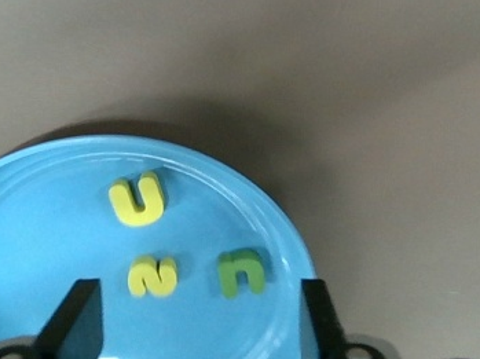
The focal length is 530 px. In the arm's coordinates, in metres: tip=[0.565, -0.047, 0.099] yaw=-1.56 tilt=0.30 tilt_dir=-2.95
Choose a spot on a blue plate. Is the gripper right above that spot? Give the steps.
Blue plate: at (194, 356)
Going straight down, the gripper lands at: (199, 166)
Gap right in the picture ≈ -0.009 m
Gap up in the picture ≈ -0.127 m
Picture right, in the arm's axes = (cos(yaw), sin(yaw)) = (cos(-1.56), sin(-1.56)) = (0.011, -1.000)
Picture up, in the arm's axes = (-sin(yaw), cos(yaw)) = (1.000, 0.011)
Move = gap right × picture right + gap up × picture up = -0.009 × (0.011, -1.000) + (-0.127) × (1.000, 0.011) = (-0.127, 0.008) m
Target = tip + move = (0.565, -0.047) + (-0.127, 0.008) = (0.438, -0.039) m
Distance to move = √((-0.127)² + 0.008²) = 0.127 m
Lined up (within 0.02 m)? 0.127 ≥ 0.02, so no
